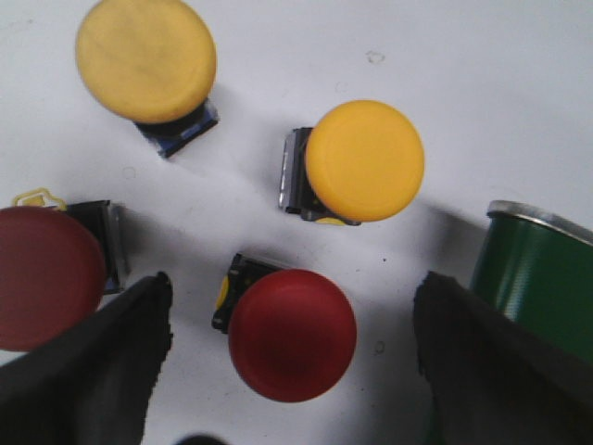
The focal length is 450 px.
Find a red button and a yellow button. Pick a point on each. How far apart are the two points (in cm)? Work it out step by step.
Red button: pixel (293, 324), depth: about 13.4 cm
Yellow button: pixel (145, 51), depth: about 12.8 cm
Difference in the image plane: about 8.9 cm
Depth difference = 13.4 - 12.8 = 0.6 cm
Total distance = sqrt(difference in the image plane^2 + depth difference^2) = sqrt(8.9^2 + 0.6^2) = 8.9 cm
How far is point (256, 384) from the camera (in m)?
0.132
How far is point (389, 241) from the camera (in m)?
0.221
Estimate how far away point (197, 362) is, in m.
0.201
